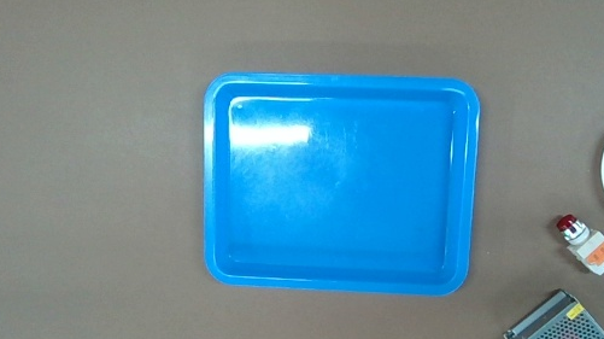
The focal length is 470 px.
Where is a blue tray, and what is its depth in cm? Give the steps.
Position in the image: (340, 177)
Edges: (206, 178), (473, 188)
Span in pixels = sqrt((473 - 206)^2 + (188 - 178)^2) = 267 px
Actual span: about 33.0 cm
Distance = focal length * actual span / span in pixels = 470 * 33.0 / 267 = 58.1 cm
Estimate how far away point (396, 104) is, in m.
0.582
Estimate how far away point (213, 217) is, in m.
0.589
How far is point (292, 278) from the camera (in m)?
0.595
